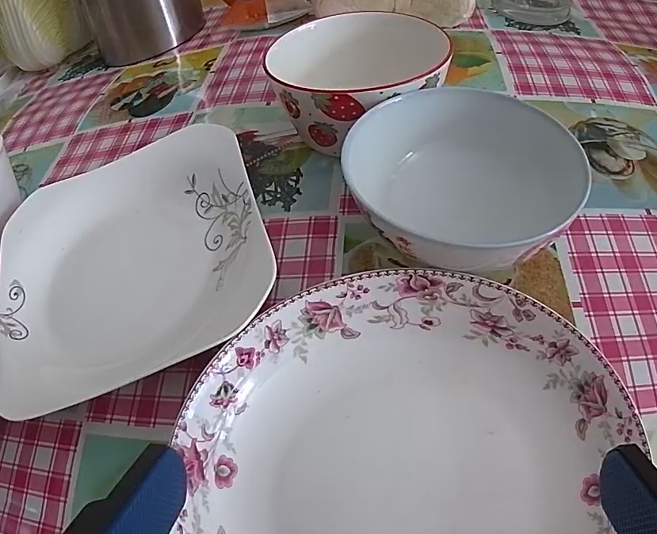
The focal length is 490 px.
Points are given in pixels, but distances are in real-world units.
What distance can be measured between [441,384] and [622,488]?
4.60 inches

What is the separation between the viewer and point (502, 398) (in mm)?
187

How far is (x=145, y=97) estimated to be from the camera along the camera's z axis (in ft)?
1.30

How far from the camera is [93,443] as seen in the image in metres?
0.21

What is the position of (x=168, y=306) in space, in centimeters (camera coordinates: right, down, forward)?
(-8.3, 1.9, 24.2)

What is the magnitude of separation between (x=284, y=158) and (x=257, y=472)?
0.20 m

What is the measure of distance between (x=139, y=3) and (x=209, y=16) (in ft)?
0.38

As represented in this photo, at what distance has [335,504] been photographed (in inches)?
6.76

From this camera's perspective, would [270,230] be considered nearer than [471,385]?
No

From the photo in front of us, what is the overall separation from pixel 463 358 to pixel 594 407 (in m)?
0.06

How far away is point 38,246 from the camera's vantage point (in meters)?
0.27

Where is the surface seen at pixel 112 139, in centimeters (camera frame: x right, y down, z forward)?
(-18.0, -10.6, 36.6)

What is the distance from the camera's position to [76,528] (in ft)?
0.23

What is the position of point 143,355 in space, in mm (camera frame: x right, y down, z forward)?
(-92, 41, 223)

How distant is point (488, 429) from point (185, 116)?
316 mm

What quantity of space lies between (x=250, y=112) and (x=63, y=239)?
0.16 meters

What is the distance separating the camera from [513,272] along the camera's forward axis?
0.23 m

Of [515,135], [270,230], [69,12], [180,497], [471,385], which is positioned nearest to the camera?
[180,497]

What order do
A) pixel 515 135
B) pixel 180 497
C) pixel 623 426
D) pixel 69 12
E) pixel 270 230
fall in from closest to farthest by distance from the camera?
pixel 180 497 → pixel 623 426 → pixel 515 135 → pixel 270 230 → pixel 69 12

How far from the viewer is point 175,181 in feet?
0.96

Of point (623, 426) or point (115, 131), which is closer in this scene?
point (623, 426)

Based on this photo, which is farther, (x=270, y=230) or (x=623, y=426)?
(x=270, y=230)

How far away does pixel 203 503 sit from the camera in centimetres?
16.7
